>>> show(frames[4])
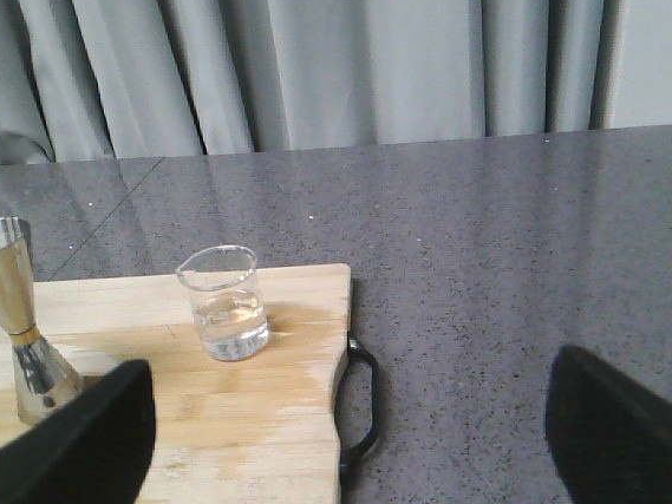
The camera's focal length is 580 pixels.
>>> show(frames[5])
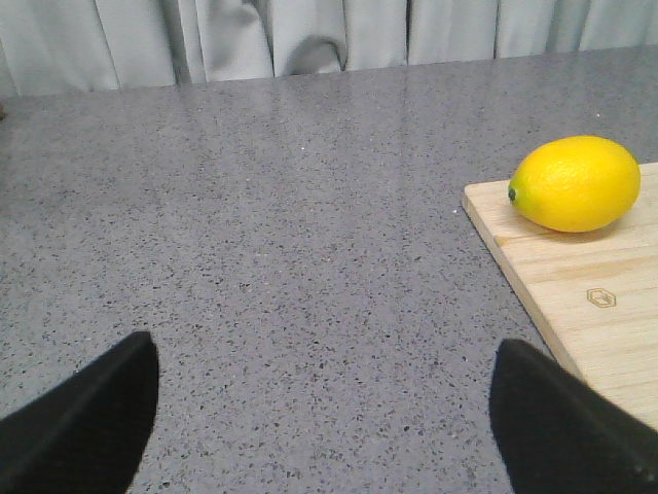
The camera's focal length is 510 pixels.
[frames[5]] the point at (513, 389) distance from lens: 10.5 cm
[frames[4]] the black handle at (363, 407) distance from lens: 35.0 cm
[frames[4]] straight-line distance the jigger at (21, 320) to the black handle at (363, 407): 19.8 cm
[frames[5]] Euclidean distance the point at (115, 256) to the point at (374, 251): 19.9 cm
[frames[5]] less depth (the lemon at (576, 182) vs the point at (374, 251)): the lemon at (576, 182)
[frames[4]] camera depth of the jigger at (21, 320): 32.8 cm
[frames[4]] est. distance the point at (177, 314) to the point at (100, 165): 41.7 cm
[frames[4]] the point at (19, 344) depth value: 33.6 cm
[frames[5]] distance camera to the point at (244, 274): 36.8 cm
